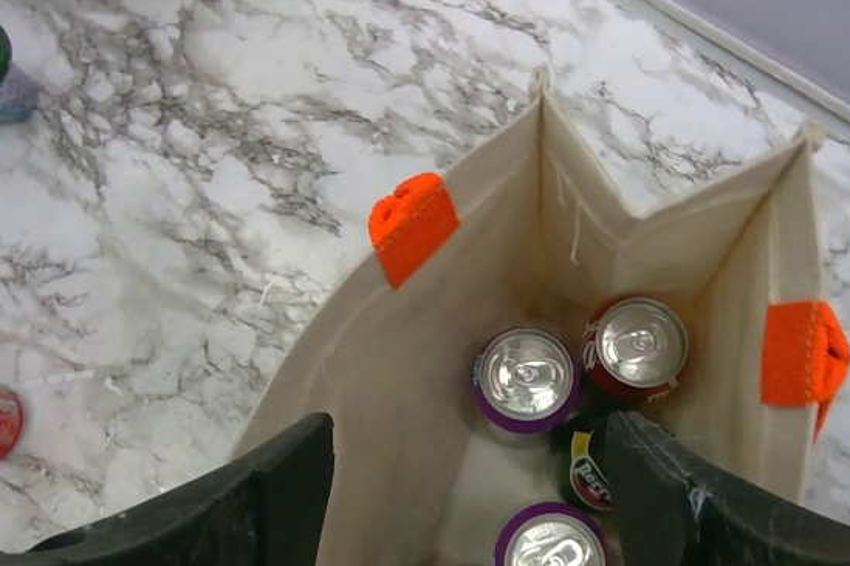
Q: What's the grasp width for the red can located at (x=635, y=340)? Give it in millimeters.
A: 60 mm.
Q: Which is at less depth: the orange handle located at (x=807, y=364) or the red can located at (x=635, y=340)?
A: The orange handle.
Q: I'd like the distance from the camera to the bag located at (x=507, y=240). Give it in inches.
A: 13 in.
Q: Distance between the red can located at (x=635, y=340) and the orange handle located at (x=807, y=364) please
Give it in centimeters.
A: 15 cm.
